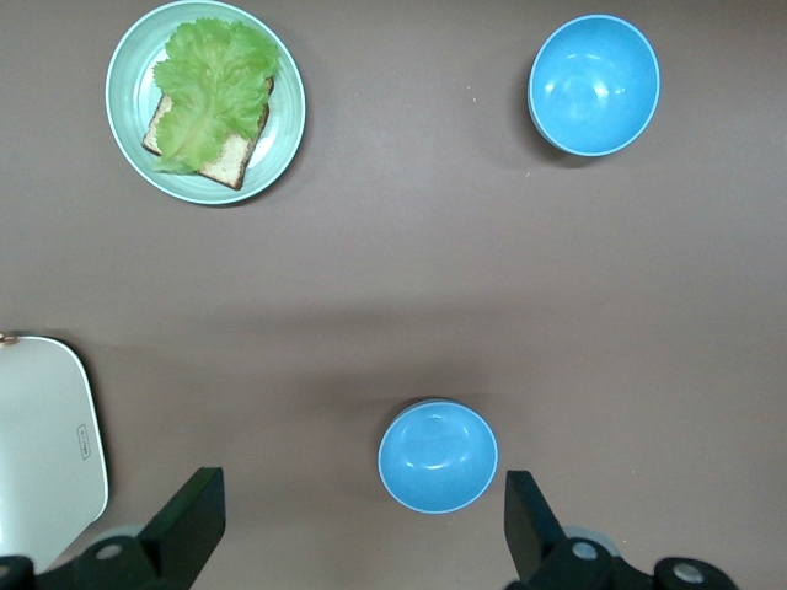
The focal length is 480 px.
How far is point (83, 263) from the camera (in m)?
0.523
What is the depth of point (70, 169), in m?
0.505
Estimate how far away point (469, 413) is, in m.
0.548
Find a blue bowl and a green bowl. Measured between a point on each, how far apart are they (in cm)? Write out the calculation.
Blue bowl: at (594, 86), depth ≈ 51.4 cm
Green bowl: at (132, 91), depth ≈ 48.7 cm
Gap in the image plane ≈ 48.8 cm
Depth gap = 51.4 - 48.7 = 2.7 cm
Distance = √(gap in the image plane² + depth gap²) = √(48.8² + 2.7²) = 48.9 cm
